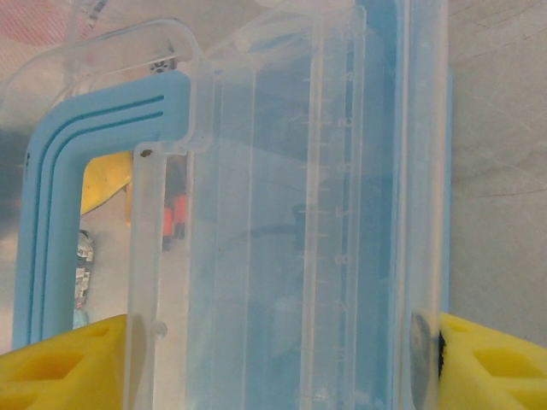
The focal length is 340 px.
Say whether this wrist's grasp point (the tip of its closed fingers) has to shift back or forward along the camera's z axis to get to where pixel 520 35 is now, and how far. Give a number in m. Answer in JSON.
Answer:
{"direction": "forward", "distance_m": 0.070}

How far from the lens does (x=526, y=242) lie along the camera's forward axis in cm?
15.7

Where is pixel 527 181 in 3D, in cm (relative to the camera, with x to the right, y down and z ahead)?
(12.2, -1.2, 15.7)

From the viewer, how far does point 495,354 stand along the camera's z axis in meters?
0.068

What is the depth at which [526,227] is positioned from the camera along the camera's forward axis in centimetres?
15.7

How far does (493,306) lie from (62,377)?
182 millimetres

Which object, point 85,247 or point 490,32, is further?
point 85,247

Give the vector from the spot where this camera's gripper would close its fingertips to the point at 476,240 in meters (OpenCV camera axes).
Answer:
(0.105, -0.017, 0.079)

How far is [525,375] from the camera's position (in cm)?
6.6

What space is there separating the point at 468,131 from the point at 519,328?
0.100 metres

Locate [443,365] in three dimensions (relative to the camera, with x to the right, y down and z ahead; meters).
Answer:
(0.041, 0.037, 0.078)

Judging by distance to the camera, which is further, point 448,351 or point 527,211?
point 527,211

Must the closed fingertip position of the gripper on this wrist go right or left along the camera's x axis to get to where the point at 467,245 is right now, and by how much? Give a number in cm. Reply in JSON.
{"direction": "right", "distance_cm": 10.2}

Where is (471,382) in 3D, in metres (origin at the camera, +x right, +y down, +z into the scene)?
(0.040, 0.035, 0.066)

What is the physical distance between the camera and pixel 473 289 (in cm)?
17.1

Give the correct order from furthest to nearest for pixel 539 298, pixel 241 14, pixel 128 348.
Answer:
pixel 241 14
pixel 539 298
pixel 128 348

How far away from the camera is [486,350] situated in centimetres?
6.8

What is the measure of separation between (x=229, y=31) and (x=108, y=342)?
1.110ft

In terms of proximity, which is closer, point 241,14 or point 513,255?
point 513,255

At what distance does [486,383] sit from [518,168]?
5.39 inches

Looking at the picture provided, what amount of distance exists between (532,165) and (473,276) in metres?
0.060

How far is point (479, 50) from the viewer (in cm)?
17.6

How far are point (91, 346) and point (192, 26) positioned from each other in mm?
409

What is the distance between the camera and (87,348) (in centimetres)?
7.2

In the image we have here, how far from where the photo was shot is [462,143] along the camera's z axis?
17.9cm

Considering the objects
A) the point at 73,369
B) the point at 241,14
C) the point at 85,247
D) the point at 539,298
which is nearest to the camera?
the point at 73,369

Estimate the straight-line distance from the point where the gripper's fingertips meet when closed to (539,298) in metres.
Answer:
0.136
